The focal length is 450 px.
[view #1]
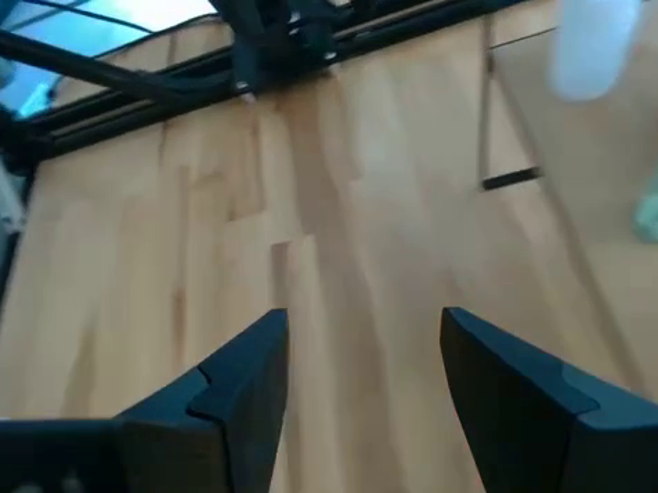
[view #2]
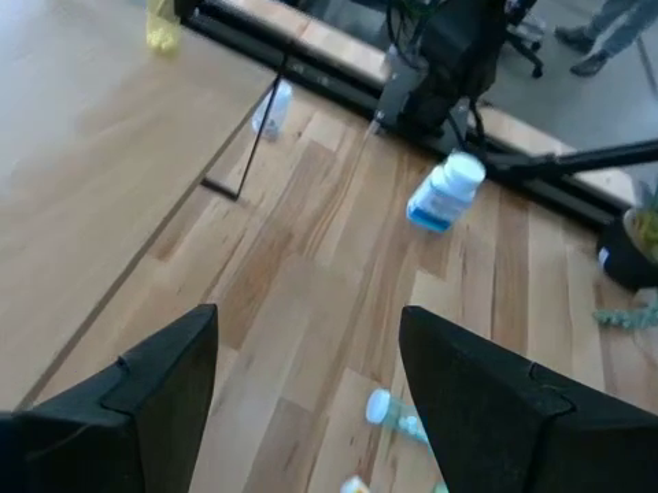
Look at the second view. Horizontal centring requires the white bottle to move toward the left.
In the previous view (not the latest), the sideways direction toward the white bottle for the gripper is right.
